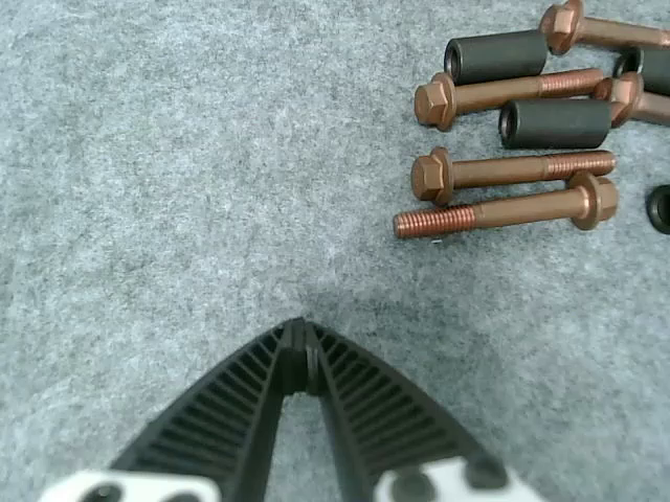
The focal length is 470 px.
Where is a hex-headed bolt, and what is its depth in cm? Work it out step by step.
Pixel: (624, 91)
Edge pixels: (629, 72), (632, 118)
Apparent span = sqrt((632 - 629)^2 + (118 - 72)^2) = 46 px
Physical span ≈ 1.7 cm
Depth = focal length * physical span / apparent span = 470 * 1.7 / 46 = 17.4 cm
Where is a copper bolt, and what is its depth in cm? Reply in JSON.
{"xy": [589, 199], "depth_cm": 16.1}
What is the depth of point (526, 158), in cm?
16.9
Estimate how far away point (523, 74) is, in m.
0.180
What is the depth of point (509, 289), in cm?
16.5
